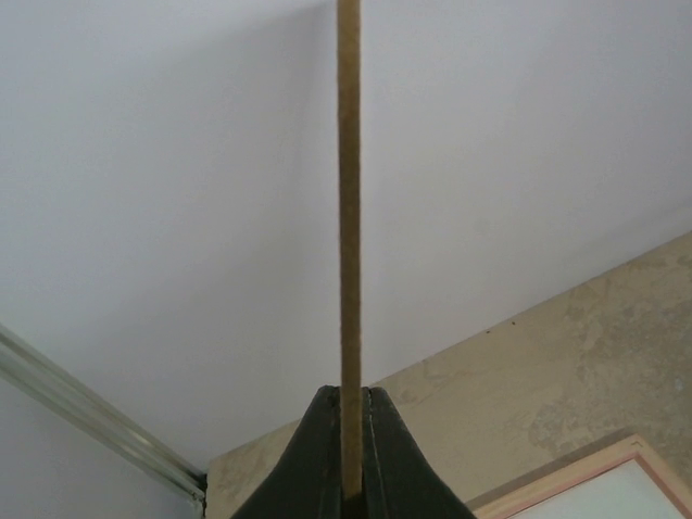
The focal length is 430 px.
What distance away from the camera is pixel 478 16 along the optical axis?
1.316 ft

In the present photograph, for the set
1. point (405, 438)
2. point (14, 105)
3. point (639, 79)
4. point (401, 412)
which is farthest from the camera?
point (401, 412)

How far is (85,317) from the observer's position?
48.1cm

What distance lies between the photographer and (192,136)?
1.322ft

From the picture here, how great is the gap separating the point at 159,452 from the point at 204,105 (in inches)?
19.63

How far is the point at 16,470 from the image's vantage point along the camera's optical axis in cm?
42.9

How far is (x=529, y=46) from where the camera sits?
427mm

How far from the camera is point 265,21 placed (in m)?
0.365

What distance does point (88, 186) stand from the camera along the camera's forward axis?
1.332ft

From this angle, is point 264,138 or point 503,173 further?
point 503,173

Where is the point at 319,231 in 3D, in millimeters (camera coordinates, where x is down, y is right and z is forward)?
(-32, -30, 489)

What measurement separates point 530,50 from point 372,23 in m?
0.171

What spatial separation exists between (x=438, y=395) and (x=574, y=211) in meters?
0.310

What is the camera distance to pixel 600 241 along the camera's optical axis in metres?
0.597

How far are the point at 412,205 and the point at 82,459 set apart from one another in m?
0.499

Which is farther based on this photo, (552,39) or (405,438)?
(552,39)

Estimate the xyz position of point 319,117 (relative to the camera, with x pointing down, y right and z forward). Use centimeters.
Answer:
(-14.0, -2.6, 42.0)

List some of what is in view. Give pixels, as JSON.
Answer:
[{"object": "brown board", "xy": [348, 194]}]
